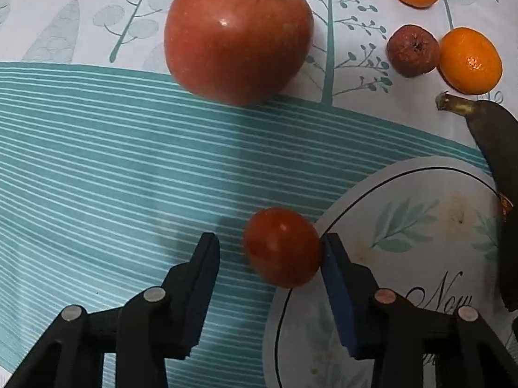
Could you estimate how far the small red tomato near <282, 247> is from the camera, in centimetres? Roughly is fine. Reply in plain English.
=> From the viewpoint of this photo, the small red tomato near <282, 247> is 11 centimetres away.
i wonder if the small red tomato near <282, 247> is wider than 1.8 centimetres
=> Yes.
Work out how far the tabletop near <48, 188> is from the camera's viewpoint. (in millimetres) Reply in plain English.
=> Relative to the camera, the tabletop near <48, 188> sits at a depth of 130 millimetres.
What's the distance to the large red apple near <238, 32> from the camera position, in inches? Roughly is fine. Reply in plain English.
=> Along the camera's viewing axis, the large red apple near <238, 32> is 4 inches out.
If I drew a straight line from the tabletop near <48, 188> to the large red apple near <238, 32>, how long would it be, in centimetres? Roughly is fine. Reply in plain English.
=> Going straight from the tabletop near <48, 188> to the large red apple near <238, 32> covers 13 centimetres.
